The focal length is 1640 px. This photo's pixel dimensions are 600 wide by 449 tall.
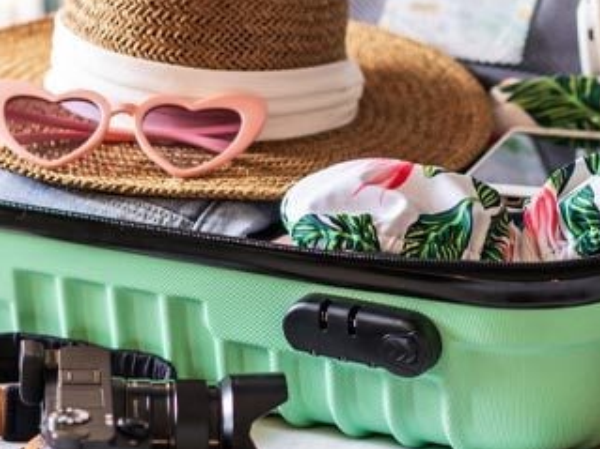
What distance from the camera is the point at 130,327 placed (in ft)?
2.91

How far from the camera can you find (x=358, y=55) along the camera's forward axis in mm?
1109

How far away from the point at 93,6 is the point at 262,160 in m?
0.13

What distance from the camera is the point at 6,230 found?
2.91 feet

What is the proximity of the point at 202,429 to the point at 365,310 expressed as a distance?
104mm

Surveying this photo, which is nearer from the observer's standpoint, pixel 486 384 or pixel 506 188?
pixel 486 384

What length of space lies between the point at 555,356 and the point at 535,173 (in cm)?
24

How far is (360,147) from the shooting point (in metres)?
0.97

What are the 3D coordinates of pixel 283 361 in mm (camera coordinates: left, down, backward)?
(8, 71, -849)

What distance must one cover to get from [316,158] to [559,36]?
283 mm

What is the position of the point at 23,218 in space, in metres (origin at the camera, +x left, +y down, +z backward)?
(0.14, 0.00, -0.88)

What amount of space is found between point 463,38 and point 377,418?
1.34 feet

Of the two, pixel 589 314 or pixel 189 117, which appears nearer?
pixel 589 314

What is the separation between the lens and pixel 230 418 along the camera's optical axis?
0.75 m

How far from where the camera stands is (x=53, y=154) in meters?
0.92

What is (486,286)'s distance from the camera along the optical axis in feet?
2.53

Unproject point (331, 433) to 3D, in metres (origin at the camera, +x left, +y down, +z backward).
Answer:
(-0.02, 0.11, -0.87)

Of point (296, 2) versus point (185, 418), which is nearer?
point (185, 418)

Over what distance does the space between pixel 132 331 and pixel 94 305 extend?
0.08 ft

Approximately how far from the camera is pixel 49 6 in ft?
5.33

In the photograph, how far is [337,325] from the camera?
80 cm
